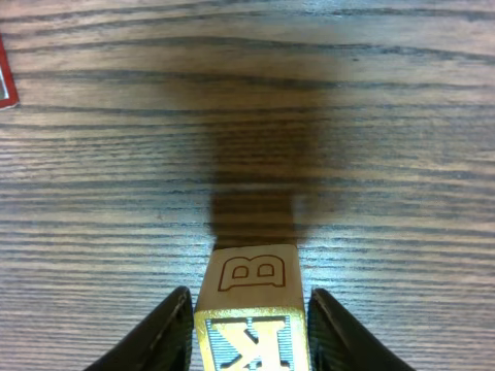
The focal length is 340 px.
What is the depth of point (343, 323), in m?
0.070
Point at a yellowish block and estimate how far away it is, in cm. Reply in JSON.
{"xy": [250, 318], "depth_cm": 8.8}
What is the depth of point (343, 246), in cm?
11.2
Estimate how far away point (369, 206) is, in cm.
10.6
